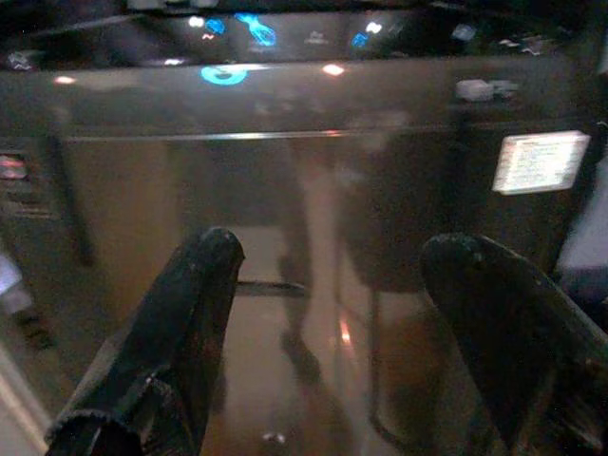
What's the z-distance of the white label at column 540, row 161 from the camera?
Answer:
11.1 inches
what is distance of point column 561, row 179 to the camera
Answer:
11.5 inches
Estimate depth: point column 422, row 194.
Answer:
11.2 inches
For point column 188, row 363 and point column 448, row 291, whose distance to the camera is larger?
Answer:
Point column 448, row 291
